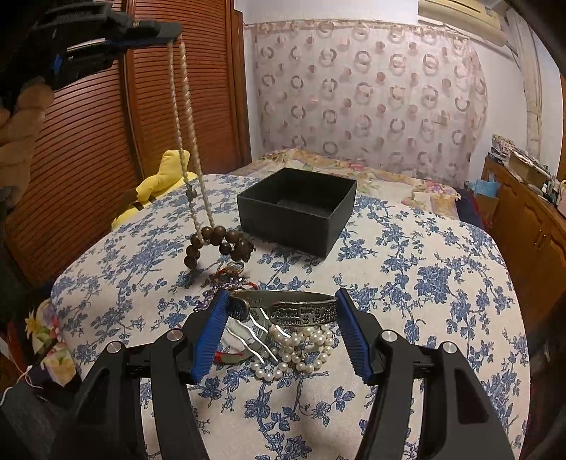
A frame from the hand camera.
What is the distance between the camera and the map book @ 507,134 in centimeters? can't see any map book
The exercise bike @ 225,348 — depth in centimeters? not in frame
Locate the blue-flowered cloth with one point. 424,283
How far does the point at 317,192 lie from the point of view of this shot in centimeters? 34.7
